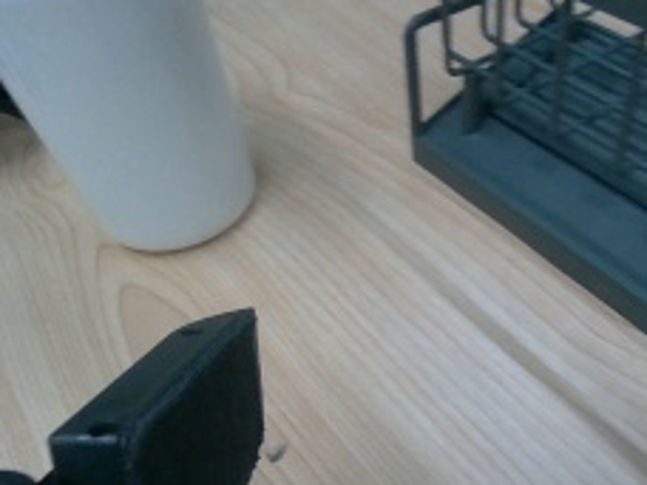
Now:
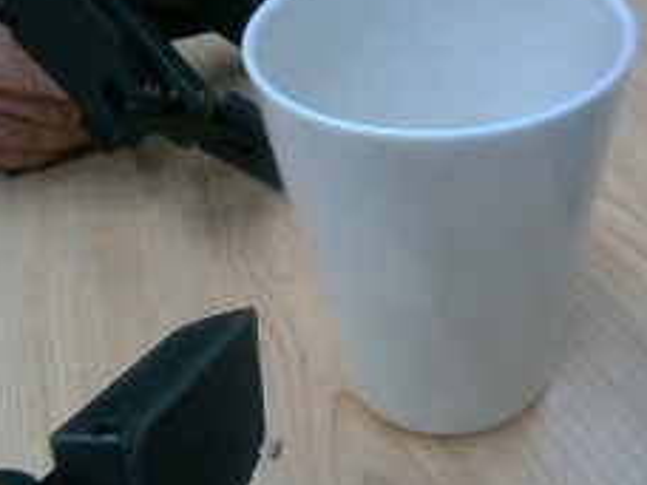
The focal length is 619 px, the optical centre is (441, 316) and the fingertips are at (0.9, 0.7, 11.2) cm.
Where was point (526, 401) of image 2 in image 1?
[235, 216]
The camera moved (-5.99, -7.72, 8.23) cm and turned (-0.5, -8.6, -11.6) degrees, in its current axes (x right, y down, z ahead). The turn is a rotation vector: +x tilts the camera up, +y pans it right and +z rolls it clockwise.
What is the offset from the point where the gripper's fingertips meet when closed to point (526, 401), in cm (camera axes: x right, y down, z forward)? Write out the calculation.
In image 1: (235, 216)
Lens distortion: small
Without the rotation = (235, 216) rotated by (0.5, 8.6, 11.6) degrees = (357, 185)
Shift in y = 185 - 401 = -216 px
Pixels from centre = 185 - 316 = -131 px
Depth = (focal length · move down - pixels from centre · move ahead) / shift = (619 · (-7.72) - (-131) · 8.23) / (-216) = (-4778.68 - (-1078.13)) / (-216) = -3700.55 / (-216) = 17.1 cm
Right of the camera = (x - centre x) · depth / focal length = (526 - 441) · 17.1 / 619 = 2.3 cm
Down from the camera = (y - centre y) · depth / focal length = (401 - 316) · 17.1 / 619 = 2.3 cm
Offset = (right, down, depth) - fingertips = (2.3, 2.3, 17.1) - (0.9, 0.7, 11.2) = (1.4, 1.6, 5.9) cm
Would closing now pinch that exact spot? no
